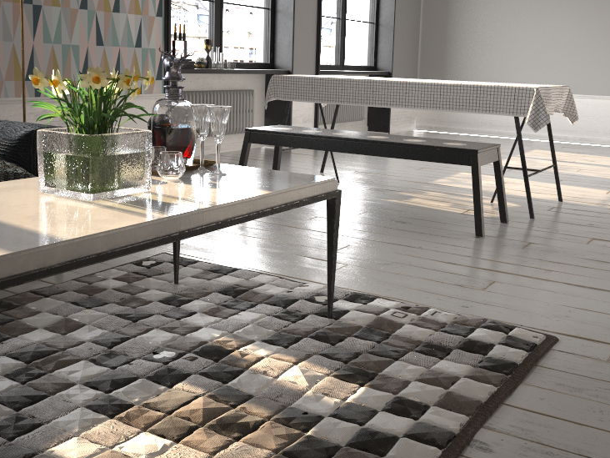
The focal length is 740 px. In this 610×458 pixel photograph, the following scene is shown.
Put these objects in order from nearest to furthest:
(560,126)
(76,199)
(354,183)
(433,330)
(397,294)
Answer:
1. (76,199)
2. (433,330)
3. (397,294)
4. (354,183)
5. (560,126)

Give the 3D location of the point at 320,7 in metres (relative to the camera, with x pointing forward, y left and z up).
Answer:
(7.59, -0.16, 2.32)

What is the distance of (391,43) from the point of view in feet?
30.0

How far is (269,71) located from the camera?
277 inches

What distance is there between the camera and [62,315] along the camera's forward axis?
8.31 feet

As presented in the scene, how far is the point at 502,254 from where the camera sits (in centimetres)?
355

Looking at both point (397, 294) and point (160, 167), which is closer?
point (160, 167)

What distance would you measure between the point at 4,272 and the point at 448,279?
6.81 feet

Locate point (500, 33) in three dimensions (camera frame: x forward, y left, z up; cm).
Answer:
(928, -252, 251)

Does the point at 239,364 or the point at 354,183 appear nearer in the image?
the point at 239,364

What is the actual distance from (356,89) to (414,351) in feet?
9.31

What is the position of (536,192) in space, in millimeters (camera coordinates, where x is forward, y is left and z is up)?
(5323, -1686, 267)

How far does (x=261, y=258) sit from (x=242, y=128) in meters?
3.94

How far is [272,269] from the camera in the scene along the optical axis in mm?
3190

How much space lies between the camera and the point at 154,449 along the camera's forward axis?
67.2 inches

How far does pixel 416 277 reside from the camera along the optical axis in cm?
313

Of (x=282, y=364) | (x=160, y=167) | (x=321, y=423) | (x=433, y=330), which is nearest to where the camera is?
(x=321, y=423)

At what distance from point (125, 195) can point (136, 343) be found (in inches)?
20.5

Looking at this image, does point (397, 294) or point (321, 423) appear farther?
point (397, 294)

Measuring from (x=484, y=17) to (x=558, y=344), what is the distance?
7.73m

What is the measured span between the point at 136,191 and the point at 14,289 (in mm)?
1073

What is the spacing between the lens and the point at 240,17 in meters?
55.4

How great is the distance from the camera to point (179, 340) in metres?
2.33
